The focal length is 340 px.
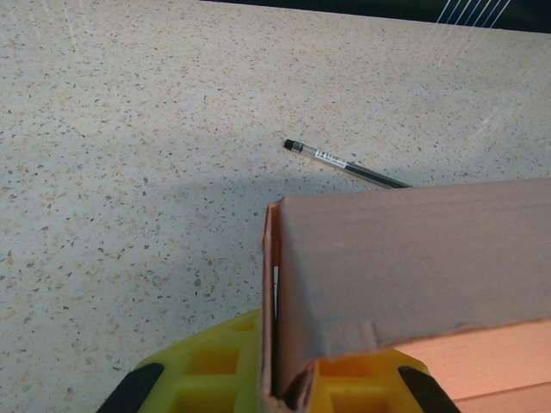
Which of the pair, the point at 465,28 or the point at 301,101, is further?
the point at 465,28

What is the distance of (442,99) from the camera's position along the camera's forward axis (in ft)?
1.230

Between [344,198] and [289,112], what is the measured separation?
0.252 meters

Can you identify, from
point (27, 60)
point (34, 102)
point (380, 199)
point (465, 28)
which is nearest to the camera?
point (380, 199)

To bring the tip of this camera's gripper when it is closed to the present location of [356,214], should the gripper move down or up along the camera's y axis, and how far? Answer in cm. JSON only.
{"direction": "up", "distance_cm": 3.3}

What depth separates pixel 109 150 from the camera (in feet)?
0.791

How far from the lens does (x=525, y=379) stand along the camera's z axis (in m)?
0.130

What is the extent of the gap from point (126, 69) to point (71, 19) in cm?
9.2

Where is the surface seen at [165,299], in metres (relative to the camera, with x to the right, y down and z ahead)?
(-0.062, 0.053, 0.189)

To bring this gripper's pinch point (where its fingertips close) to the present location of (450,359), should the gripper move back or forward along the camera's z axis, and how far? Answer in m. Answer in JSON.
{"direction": "forward", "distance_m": 0.019}

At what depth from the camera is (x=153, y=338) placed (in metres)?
0.176

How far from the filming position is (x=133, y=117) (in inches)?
10.39

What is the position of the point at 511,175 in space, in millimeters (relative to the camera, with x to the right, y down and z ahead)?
(228, -30, 320)

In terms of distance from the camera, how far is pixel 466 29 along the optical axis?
506 mm

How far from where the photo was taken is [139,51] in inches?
12.38

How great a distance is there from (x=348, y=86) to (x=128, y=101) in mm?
215

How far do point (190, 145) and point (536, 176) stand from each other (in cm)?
32.9

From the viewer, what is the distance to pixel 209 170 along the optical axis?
0.815ft

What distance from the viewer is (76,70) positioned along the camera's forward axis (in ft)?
0.924

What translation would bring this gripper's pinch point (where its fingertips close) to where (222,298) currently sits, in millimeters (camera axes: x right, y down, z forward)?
(-32, 20, 103)

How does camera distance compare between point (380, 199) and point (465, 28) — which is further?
point (465, 28)

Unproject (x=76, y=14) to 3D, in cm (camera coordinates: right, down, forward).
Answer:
(-19.8, -19.0, 32.9)

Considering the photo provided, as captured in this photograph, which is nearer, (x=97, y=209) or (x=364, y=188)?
(x=97, y=209)

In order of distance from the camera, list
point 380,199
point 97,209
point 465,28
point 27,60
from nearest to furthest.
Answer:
1. point 380,199
2. point 97,209
3. point 27,60
4. point 465,28

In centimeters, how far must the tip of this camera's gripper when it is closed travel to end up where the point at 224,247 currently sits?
12.7

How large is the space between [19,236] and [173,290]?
95 millimetres

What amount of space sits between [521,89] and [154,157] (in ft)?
1.517
